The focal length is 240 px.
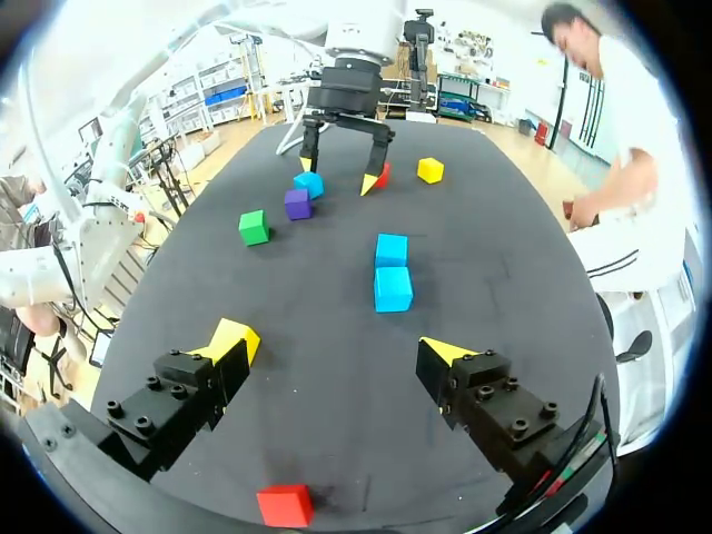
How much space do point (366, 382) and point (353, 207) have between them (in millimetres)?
225

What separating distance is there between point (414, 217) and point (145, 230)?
2373 millimetres

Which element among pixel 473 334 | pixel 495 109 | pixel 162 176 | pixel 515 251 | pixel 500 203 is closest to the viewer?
pixel 473 334

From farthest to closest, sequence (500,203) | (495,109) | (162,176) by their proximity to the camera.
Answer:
1. (495,109)
2. (162,176)
3. (500,203)

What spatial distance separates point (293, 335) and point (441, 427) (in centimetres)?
15.3

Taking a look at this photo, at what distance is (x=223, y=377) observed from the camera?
80 mm

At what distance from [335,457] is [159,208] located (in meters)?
2.596

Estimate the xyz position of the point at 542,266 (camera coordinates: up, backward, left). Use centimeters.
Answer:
(-1.1, -22.7, -26.8)

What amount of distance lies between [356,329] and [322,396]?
67 millimetres

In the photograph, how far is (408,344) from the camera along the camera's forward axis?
19.0cm

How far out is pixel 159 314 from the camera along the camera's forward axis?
21.8 cm

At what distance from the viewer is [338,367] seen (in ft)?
0.594

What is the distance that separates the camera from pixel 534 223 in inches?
11.03

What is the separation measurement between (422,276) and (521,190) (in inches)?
12.44

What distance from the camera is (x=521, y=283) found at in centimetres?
21.6

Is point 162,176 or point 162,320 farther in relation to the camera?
point 162,176

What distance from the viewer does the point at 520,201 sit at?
31.5cm

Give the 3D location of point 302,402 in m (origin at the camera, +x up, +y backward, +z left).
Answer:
(-0.116, -0.162, 0.031)

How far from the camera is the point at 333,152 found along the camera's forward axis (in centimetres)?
44.4

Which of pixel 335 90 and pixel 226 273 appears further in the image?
pixel 226 273

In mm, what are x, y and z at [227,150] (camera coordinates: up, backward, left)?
(1403, -2581, 1468)

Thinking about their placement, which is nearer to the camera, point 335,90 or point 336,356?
point 336,356

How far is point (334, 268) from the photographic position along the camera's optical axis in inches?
9.85
